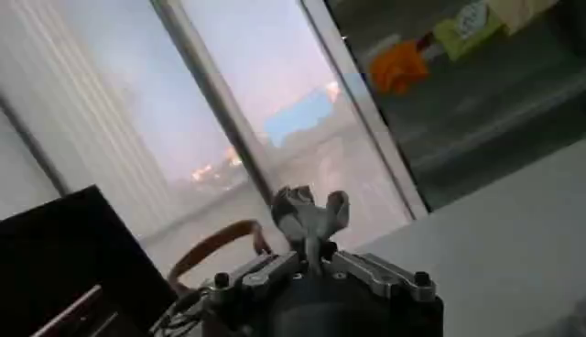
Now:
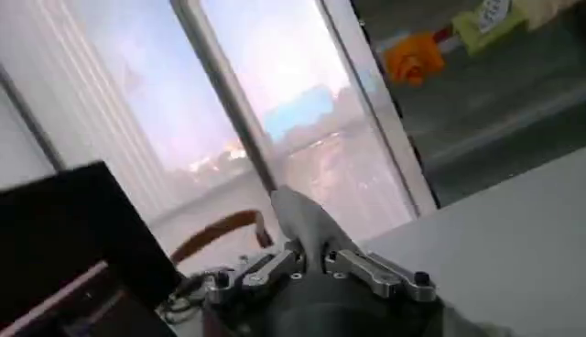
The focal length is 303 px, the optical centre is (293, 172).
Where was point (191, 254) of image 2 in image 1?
[191, 266]
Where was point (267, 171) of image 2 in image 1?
[264, 179]
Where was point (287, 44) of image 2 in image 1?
[278, 54]
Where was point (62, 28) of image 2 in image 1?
[59, 49]
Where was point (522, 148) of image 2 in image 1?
[512, 148]
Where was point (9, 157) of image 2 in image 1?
[13, 177]
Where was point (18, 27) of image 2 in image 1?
[18, 50]
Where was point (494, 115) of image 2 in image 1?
[481, 118]
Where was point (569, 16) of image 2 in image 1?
[551, 17]
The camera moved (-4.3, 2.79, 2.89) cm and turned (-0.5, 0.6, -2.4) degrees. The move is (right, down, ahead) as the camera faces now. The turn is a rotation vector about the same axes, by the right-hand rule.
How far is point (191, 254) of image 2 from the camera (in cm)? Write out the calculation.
Same point in image 1: (191, 266)
Lens distortion: small
With the camera's turn undone = (191, 266) rotated by (0.5, -0.6, 2.4) degrees = (184, 259)
Shift in x = 184 − 191 = -7 px, too small to triangulate
Estimated depth ≈ 167.2 cm
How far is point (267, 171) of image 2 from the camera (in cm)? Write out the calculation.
Same point in image 1: (264, 179)
Lens distortion: small
With the camera's turn undone = (264, 179) rotated by (0.5, -0.6, 2.4) degrees = (261, 175)
Shift in x = 261 − 267 = -6 px, too small to triangulate
Estimated depth ≈ 183.4 cm
